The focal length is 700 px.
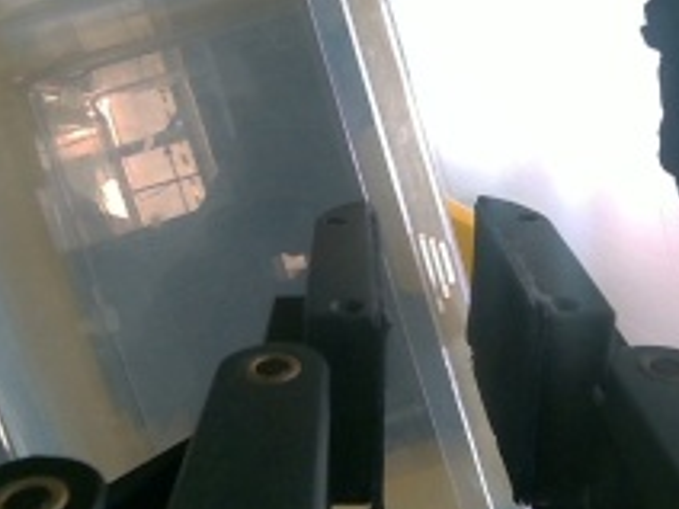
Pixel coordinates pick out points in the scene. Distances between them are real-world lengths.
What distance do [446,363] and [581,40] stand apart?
1.812 m

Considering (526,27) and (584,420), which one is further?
(526,27)

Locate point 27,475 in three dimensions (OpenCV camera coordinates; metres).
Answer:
(-0.027, 0.019, 0.063)

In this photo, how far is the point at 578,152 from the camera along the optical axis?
69.77 inches

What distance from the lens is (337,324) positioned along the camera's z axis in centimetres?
7.8

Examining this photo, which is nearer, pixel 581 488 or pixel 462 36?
pixel 581 488

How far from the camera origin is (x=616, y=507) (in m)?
0.073

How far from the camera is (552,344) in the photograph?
2.96 inches

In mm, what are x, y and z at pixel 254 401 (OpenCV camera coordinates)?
(-8, 14, 68)

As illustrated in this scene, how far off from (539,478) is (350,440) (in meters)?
0.023

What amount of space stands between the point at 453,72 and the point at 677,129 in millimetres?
569

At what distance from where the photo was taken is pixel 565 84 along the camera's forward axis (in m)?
1.740

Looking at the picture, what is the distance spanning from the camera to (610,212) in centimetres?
180.6

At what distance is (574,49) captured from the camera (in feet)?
5.640

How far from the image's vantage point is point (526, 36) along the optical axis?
172.8 centimetres

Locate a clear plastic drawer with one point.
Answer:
(152, 241)

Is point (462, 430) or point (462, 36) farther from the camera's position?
point (462, 36)
